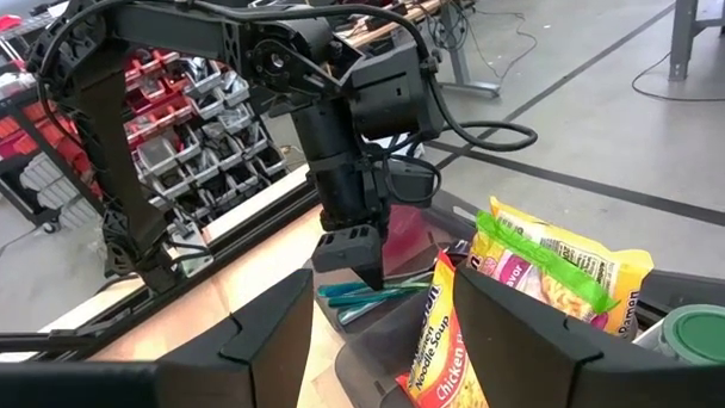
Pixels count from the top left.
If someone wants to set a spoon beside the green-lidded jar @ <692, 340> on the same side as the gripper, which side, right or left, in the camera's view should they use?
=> Left
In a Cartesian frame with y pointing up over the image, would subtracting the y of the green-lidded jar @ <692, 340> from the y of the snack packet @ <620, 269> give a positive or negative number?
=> Positive
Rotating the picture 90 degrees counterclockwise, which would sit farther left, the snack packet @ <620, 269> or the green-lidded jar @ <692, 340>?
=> The snack packet
